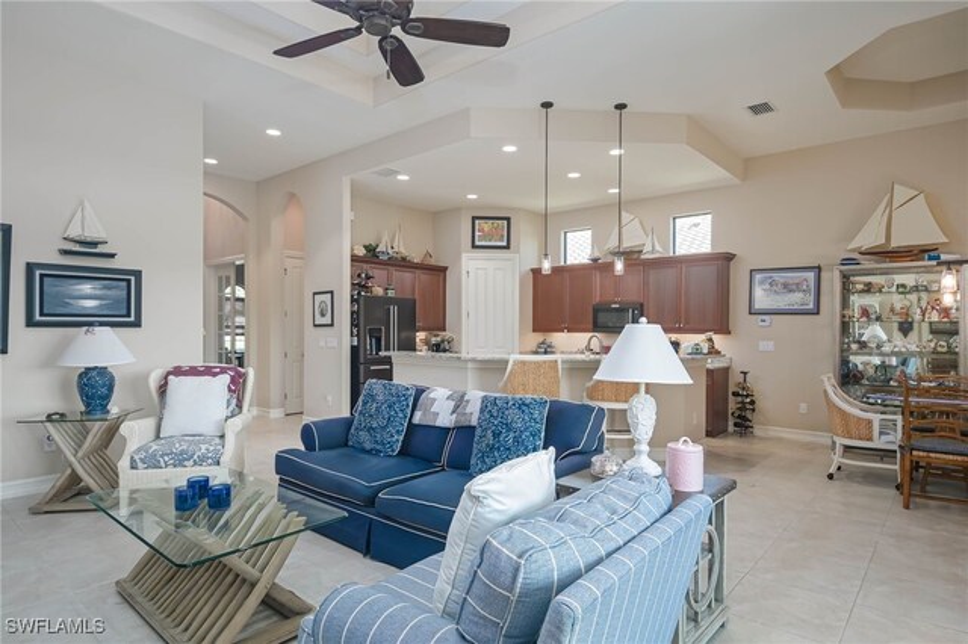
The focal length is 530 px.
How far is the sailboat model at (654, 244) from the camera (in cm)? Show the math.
Opposite edges: (652, 227), (652, 256)
True size ≈ 36.5 cm
Size in the image = 256 - 227 = 29 px
Depth = focal length · true size / size in the image = 530 · 36.5 / 29 = 667.1 cm
